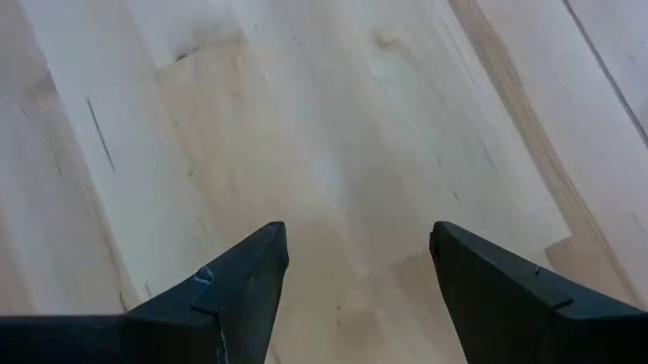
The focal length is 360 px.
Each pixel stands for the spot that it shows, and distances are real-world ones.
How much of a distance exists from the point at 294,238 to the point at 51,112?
0.132 m

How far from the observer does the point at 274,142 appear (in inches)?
6.80

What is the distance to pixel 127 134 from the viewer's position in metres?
0.172

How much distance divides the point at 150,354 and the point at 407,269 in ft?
0.473

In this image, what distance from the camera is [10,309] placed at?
18.0cm

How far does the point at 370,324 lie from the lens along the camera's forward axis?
0.168 meters

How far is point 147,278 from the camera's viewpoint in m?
0.177

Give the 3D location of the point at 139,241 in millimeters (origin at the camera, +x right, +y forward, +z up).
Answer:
(-89, 178, -29)

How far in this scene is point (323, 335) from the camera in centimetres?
16.9

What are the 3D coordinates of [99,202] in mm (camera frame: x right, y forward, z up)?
(-108, 175, -10)

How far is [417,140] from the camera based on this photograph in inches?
6.77

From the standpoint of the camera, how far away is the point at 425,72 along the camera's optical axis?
0.537ft

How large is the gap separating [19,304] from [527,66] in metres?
0.273

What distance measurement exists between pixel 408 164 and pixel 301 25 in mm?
82

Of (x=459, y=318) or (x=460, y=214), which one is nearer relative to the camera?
(x=459, y=318)

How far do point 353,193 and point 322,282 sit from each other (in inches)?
1.76

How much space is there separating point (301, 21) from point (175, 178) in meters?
0.094

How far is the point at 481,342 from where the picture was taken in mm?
79

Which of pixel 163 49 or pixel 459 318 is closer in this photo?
pixel 459 318

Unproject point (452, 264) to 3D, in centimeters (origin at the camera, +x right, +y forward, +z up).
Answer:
(3.3, 9.1, -2.1)
